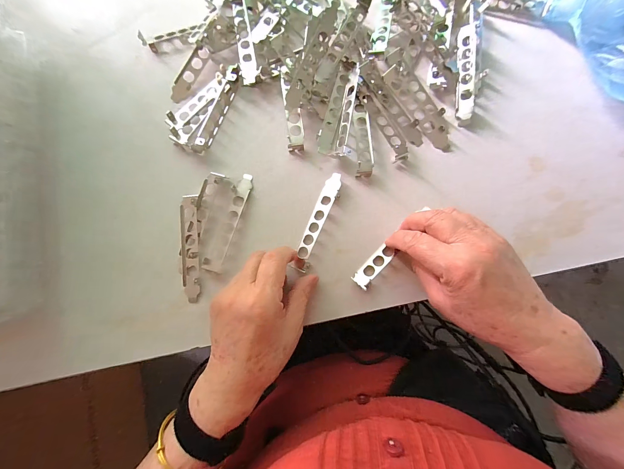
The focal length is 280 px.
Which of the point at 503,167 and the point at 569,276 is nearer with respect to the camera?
the point at 503,167

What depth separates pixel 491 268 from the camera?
8.79 inches

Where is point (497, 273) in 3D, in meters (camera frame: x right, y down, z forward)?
(0.151, 0.032, 0.224)

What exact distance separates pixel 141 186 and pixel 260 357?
249 millimetres

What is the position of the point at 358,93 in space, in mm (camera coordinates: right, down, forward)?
(57, -172, 336)

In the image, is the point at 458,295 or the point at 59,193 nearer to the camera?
the point at 458,295

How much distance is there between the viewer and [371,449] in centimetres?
19.5

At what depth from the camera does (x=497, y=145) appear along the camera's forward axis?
13.18 inches

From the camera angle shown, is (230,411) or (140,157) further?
(140,157)

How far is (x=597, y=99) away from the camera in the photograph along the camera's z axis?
0.340 m

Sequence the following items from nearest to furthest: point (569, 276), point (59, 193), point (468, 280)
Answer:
point (468, 280) < point (59, 193) < point (569, 276)

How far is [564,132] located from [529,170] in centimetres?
6.7

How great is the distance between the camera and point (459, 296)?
23.6 centimetres

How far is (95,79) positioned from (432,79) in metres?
0.427

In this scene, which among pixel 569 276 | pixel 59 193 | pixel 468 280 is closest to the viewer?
pixel 468 280

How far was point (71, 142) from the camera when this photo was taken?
0.337 meters

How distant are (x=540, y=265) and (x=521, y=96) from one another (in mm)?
211

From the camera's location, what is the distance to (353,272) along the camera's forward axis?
315 mm

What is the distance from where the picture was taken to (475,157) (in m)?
0.336

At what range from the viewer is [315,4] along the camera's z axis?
349 millimetres

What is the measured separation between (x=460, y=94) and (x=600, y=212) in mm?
216

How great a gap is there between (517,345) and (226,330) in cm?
24.1

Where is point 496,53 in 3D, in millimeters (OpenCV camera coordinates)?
(235, -230, 350)
